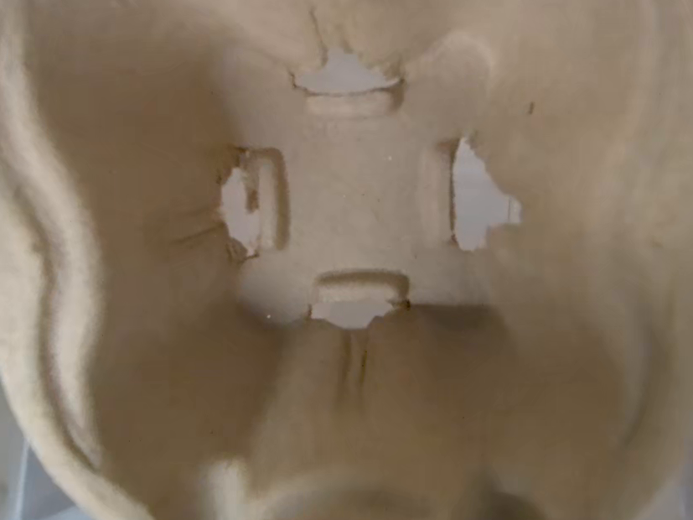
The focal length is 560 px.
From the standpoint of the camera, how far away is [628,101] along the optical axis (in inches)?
3.04

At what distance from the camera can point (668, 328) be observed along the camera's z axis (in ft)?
0.269

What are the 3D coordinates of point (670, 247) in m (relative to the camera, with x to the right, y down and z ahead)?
(0.046, -0.002, 0.079)

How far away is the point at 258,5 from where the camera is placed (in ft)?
0.279

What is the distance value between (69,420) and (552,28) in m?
0.097

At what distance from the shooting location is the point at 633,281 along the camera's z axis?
0.278 feet

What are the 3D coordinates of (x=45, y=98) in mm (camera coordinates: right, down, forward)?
(-42, -21, 79)

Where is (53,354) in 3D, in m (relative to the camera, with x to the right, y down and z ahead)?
(-0.048, 0.014, 0.093)

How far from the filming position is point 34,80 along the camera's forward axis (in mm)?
77

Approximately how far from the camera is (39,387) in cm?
9.2

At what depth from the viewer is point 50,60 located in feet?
0.258

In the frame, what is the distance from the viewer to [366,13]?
8.5 centimetres

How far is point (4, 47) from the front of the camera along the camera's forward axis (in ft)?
0.244
